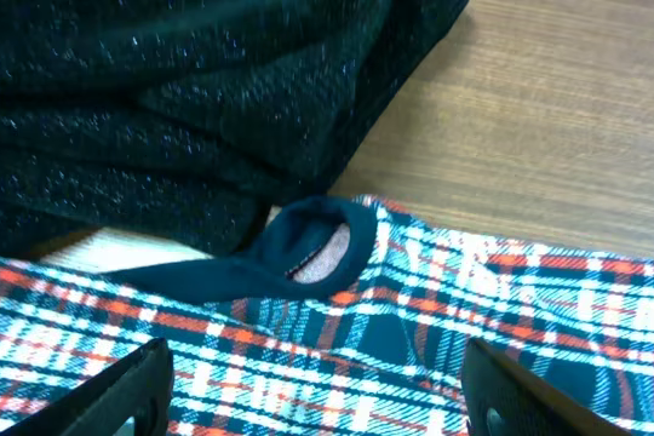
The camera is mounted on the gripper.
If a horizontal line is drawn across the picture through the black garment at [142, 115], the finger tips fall below it.
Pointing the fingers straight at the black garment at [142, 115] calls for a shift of 2.6 inches to the left and 1.7 inches up.
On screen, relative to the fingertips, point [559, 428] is lower.
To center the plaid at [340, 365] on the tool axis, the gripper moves 0.4 inches to the right and 2.2 inches down.
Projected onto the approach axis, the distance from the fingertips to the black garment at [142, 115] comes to 3.0 inches.
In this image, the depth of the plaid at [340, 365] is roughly 6.6 inches.
